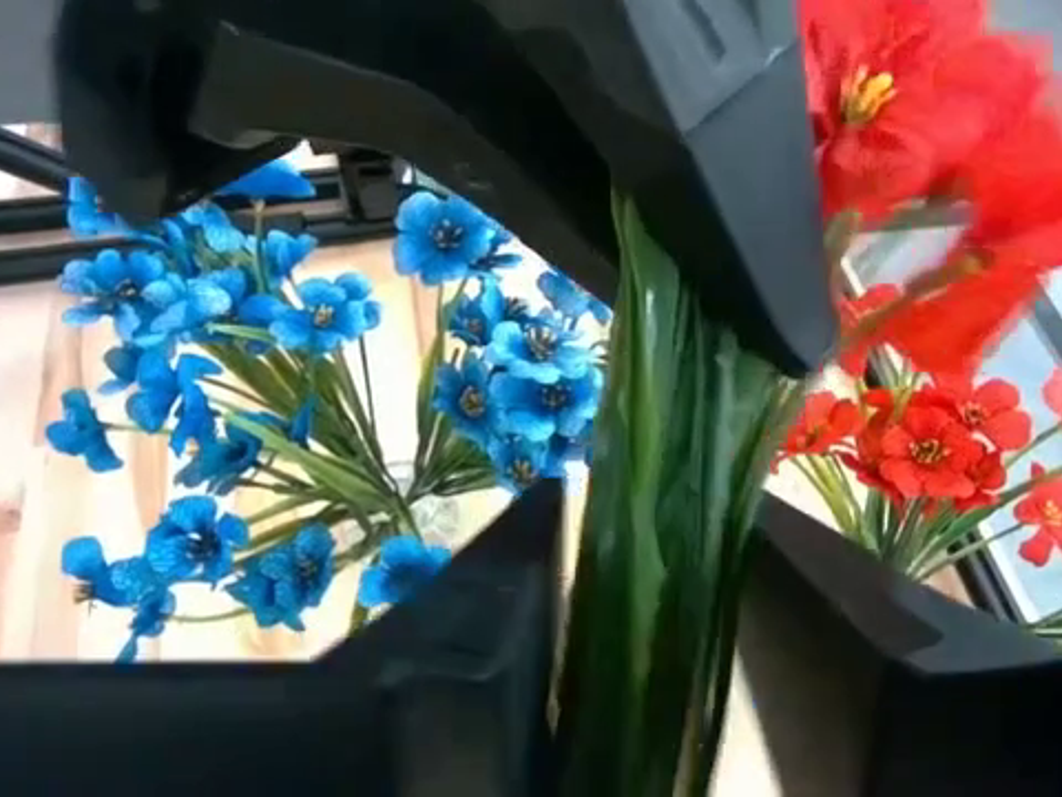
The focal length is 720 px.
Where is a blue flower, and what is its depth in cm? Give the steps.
Position in the image: (408, 563)
Opposite edges: (367, 607), (421, 546)
Span in the image = √((421 - 367)² + (607 - 546)²) = 81 px
Real span ≈ 2.9 cm
Distance = focal length · real span / span in the image = 720 · 2.9 / 81 = 25.8 cm
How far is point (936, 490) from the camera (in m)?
0.251
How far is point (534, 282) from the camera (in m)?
0.246
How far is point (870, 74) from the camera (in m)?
0.084
